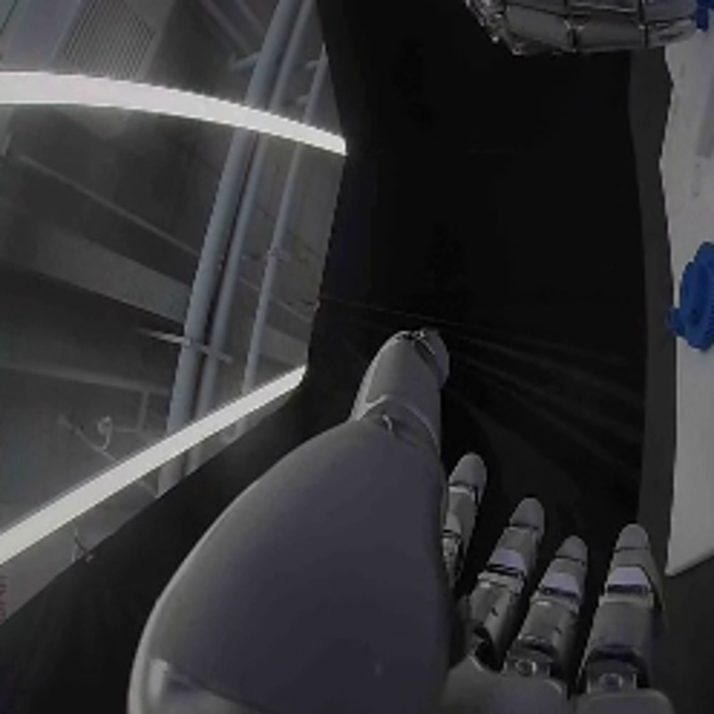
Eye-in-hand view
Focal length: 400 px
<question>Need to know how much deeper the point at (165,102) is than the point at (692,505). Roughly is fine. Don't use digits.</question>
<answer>One hundred twenty-three centimetres.</answer>
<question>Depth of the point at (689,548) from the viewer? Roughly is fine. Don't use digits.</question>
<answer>Sixteen centimetres.</answer>
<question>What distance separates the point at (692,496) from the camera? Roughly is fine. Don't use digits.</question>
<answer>Eighteen centimetres.</answer>
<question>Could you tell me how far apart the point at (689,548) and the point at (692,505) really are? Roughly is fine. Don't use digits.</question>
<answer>Two centimetres.</answer>
